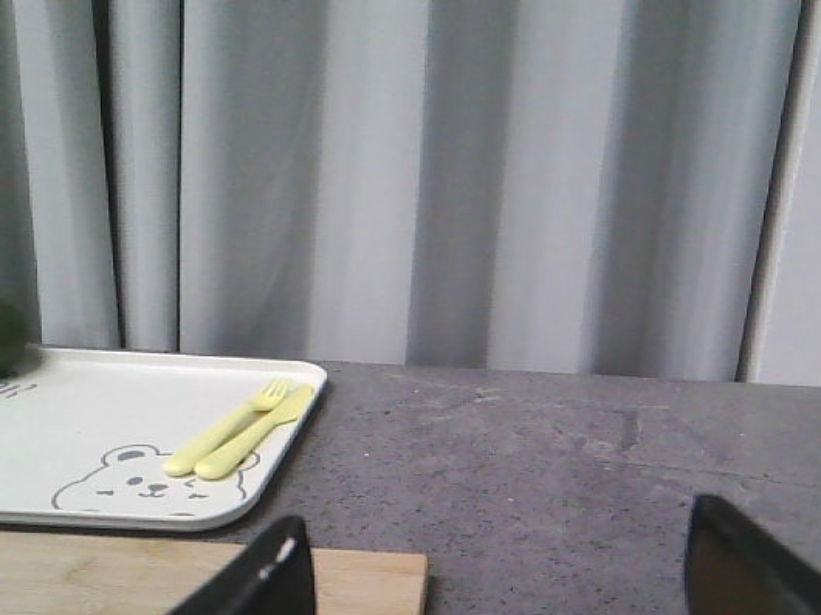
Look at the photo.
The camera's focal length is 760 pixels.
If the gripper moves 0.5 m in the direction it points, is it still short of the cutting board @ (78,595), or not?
no
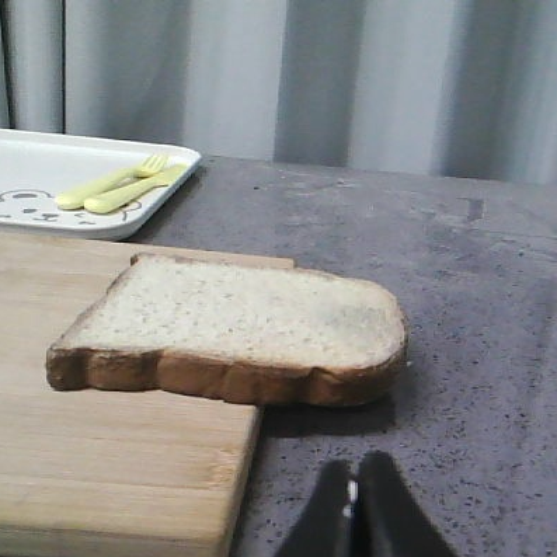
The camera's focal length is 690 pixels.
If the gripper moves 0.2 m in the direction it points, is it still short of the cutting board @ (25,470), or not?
no
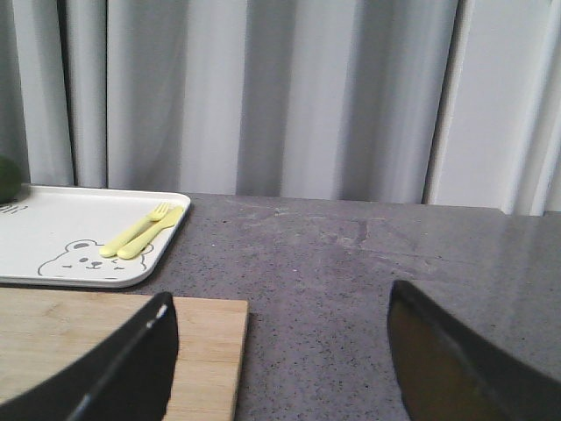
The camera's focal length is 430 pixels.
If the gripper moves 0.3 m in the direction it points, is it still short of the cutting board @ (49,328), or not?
no
